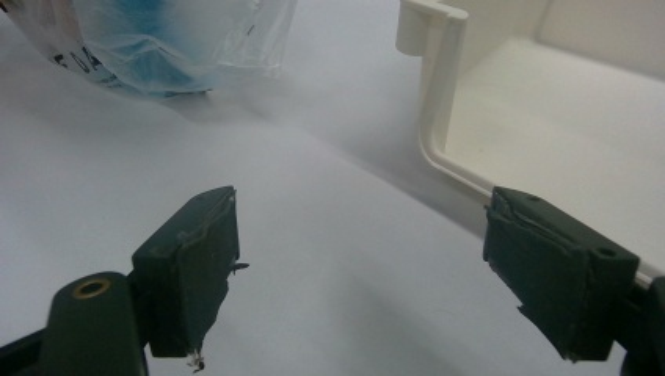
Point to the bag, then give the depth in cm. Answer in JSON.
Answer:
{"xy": [156, 47], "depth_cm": 19.8}

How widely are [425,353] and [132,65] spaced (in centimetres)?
22.2

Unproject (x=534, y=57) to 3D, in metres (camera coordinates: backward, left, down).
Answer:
(-0.260, -0.157, -0.102)

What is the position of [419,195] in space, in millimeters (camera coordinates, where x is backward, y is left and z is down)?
(-179, -47, 3)

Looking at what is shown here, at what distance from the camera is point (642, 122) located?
0.691 ft

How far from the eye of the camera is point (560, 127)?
0.685 ft

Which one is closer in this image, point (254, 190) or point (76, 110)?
point (254, 190)

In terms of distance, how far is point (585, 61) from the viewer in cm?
25.5

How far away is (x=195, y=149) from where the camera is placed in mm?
204

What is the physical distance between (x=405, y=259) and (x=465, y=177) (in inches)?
1.83

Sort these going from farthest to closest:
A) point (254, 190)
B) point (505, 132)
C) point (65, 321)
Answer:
point (505, 132) > point (254, 190) > point (65, 321)

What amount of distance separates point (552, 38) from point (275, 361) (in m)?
0.304

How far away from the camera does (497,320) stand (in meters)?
0.139

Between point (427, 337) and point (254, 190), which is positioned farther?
point (254, 190)

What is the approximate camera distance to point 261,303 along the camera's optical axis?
145mm

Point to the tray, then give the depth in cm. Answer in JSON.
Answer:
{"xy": [439, 94], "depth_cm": 14.9}

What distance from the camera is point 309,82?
248 mm

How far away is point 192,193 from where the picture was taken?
183mm

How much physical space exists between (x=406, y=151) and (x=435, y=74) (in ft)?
0.198
